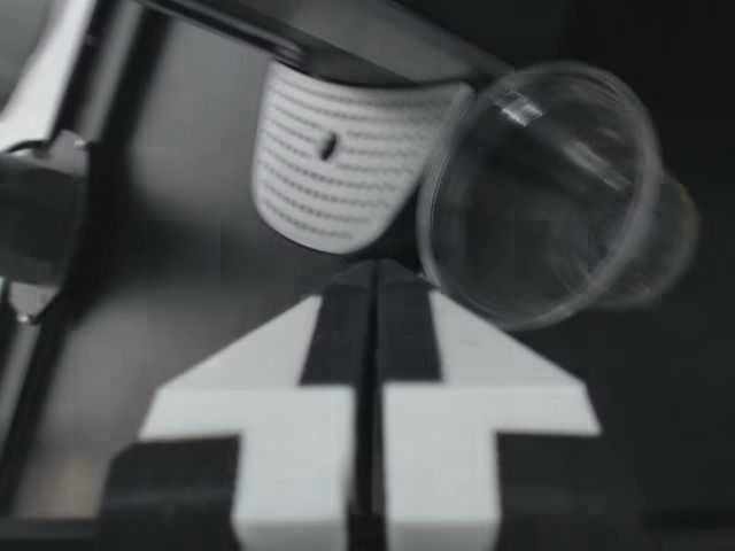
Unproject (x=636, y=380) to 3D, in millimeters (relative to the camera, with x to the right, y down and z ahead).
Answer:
(99, 35, 267)

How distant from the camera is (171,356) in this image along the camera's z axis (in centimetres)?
55.1

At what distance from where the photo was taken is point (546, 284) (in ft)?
0.943

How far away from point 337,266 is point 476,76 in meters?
0.139

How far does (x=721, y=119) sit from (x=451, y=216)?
0.103 m

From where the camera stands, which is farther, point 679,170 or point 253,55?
point 253,55

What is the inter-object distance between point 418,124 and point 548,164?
0.319 feet

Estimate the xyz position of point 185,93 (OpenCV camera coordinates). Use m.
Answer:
(-0.158, -0.170, 0.645)

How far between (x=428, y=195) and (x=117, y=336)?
1.437 feet

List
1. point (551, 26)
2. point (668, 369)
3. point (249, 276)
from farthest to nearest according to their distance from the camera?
1. point (249, 276)
2. point (551, 26)
3. point (668, 369)

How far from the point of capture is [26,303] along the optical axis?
0.758m

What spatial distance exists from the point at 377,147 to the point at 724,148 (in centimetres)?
16.7

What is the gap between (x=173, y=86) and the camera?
0.667 metres

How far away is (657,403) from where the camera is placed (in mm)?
259

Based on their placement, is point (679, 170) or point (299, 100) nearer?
point (679, 170)

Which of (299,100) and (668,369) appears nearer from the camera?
(668,369)

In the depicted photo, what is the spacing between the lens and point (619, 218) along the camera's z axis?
10.97 inches

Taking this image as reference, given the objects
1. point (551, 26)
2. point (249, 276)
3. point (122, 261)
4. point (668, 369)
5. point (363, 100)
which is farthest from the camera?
point (122, 261)

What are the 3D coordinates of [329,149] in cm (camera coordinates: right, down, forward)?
(-2.0, -7.5, 40.4)

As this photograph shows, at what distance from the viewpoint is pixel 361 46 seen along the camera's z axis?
32.4 cm

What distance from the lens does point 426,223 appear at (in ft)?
0.900

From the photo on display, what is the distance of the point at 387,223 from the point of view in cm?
35.9

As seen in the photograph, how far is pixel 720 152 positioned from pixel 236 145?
0.367 metres
